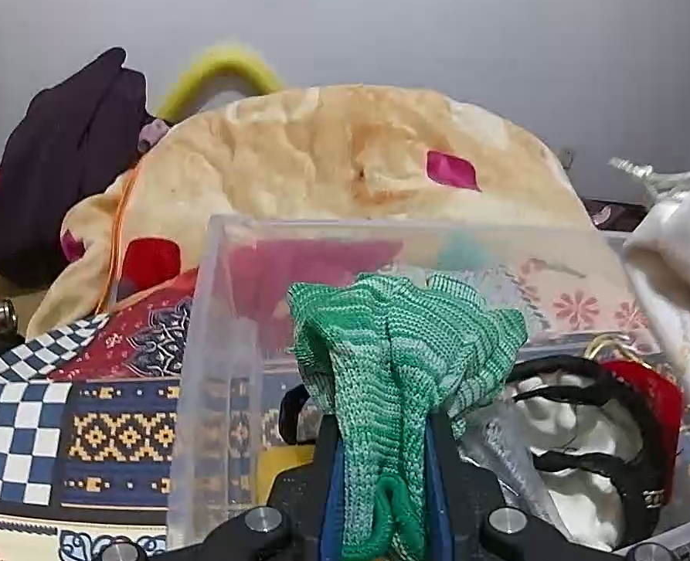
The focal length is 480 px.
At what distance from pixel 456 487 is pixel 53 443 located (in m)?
0.195

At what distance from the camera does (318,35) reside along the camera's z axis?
4.344ft

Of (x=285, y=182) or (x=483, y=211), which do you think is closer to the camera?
(x=483, y=211)

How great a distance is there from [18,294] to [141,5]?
97.5cm

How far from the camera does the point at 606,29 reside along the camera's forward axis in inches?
54.88

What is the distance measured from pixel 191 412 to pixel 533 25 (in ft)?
5.552

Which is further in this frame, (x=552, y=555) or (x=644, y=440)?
(x=644, y=440)

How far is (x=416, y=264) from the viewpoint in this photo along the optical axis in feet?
0.717

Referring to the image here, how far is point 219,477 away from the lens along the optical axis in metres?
0.127

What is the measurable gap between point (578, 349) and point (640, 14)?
1816 mm

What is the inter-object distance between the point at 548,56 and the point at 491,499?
5.737 ft

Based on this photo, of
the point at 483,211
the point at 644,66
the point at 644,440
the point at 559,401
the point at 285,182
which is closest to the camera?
the point at 644,440

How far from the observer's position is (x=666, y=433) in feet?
0.502

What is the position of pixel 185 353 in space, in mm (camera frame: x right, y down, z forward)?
(-49, 22, 139)

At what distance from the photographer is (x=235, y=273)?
0.212 metres

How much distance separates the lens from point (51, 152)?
616mm

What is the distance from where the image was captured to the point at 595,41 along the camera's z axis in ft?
4.665

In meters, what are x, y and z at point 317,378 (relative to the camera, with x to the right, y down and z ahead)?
(-0.008, 0.027, 0.130)

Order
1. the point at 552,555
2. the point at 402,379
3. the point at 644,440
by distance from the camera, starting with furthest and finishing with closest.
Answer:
the point at 644,440 > the point at 402,379 > the point at 552,555

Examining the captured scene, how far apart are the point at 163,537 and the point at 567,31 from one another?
1801 millimetres

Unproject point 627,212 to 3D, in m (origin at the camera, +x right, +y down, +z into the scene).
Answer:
(1.318, -0.339, 1.938)

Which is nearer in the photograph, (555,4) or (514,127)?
(514,127)

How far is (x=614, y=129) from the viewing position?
1676 millimetres
